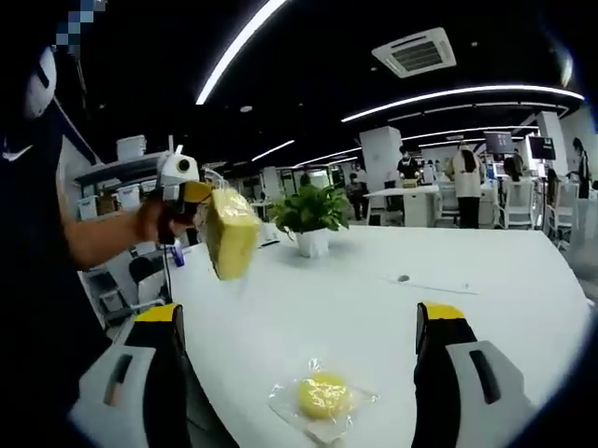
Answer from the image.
The spot at (347, 161) has a depth from the camera of 557 centimeters.
The spot at (379, 187) appears at a camera distance of 522 centimeters.
As for the spot at (442, 148) and the spot at (439, 316), the farther away is the spot at (442, 148).
From the lens, the spot at (345, 332) is about 38 centimeters away.
The distance separating the spot at (347, 161) and the spot at (379, 187) is roughly 125 centimeters.
